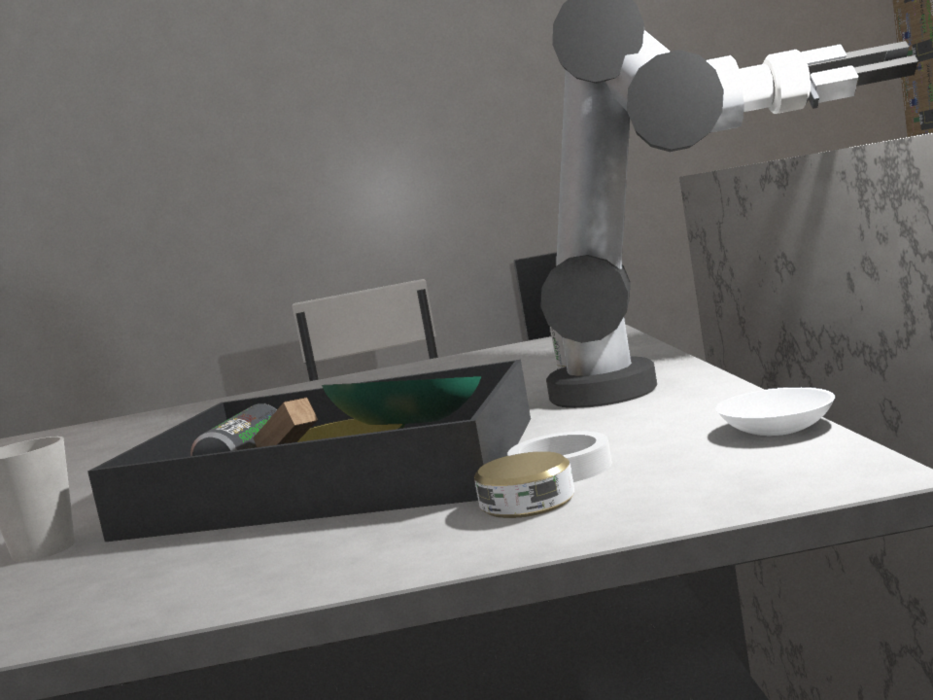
**Question:** Compare the depth of pixel (74, 470) and the bowl at pixel (776, 406); which is closer to the camera?
**Answer:** the bowl at pixel (776, 406)

**Question:** depth of the block at pixel (287, 424)
In centimeters, please.
**Answer:** approximately 95 cm

**Question:** What is the true 3D distance from the cup at pixel (35, 499) to the can at pixel (524, 484), in centimeters?
**Answer:** approximately 49 cm

**Question:** Is pixel (463, 627) or the can at pixel (524, 484) the nearer one?
**Answer:** the can at pixel (524, 484)

**Question:** does pixel (570, 309) sit further than 59 cm away from the lens
**Answer:** yes

**Question:** Work out which of pixel (905, 586) and the cup at pixel (35, 499) is closer to the camera.
**Answer:** the cup at pixel (35, 499)

**Question:** Tell me the distance from the viewpoint to pixel (379, 168). In centimeters, please.
**Answer:** approximately 402 cm

